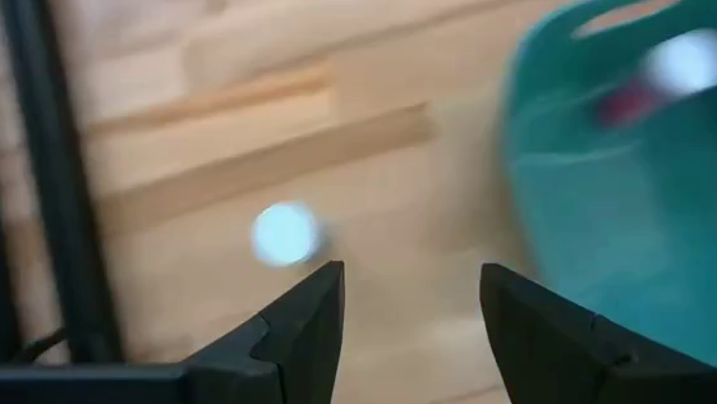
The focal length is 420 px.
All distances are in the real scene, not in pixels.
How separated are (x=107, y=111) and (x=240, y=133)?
82 mm

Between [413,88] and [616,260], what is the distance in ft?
0.499

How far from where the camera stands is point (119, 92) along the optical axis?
0.255 m

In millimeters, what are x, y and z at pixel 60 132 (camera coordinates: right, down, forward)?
(-168, -39, 239)

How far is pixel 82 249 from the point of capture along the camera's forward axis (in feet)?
0.756

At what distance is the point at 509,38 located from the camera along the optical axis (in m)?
0.245

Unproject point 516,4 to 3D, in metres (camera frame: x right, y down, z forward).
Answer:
(0.096, -0.120, 0.247)

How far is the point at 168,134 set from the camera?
0.820 ft

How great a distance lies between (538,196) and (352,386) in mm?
150

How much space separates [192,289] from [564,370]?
0.711ft

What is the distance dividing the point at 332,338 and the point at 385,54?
0.653ft

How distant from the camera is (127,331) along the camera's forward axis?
238 millimetres

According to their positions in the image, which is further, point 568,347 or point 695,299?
point 695,299

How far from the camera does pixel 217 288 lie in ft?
0.781

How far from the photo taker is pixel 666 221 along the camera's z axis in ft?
0.740

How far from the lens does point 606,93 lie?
22.8cm

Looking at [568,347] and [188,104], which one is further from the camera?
[188,104]

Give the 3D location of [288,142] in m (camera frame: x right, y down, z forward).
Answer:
(-0.041, -0.035, 0.245)

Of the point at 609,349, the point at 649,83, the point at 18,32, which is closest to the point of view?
the point at 609,349

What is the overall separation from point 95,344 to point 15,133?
138 mm

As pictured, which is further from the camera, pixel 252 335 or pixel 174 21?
pixel 174 21

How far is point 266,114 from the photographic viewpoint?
0.248 metres

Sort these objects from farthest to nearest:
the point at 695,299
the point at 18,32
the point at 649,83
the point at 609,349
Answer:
the point at 18,32
the point at 695,299
the point at 649,83
the point at 609,349
